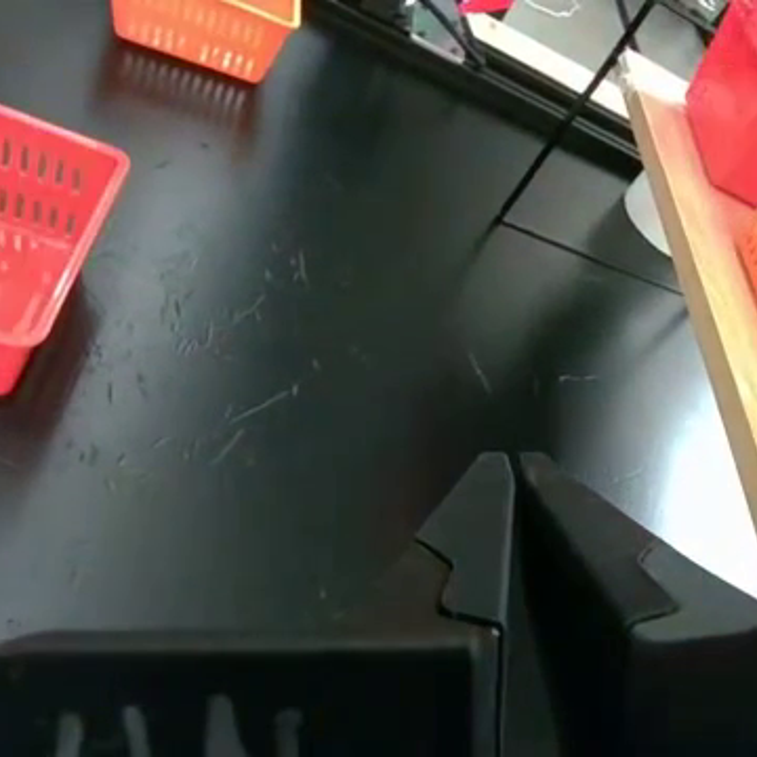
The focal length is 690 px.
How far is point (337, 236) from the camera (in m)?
0.41
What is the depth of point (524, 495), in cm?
9.3
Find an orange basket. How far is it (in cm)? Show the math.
Position in the image: (226, 34)
Endpoints: (129, 41), (284, 41)
Span in the image = 284 - 129 = 155 px
True span ≈ 9.7 cm
Distance = focal length × true span / span in the image = 690 × 9.7 / 155 = 43.2 cm
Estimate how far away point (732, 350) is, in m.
0.26
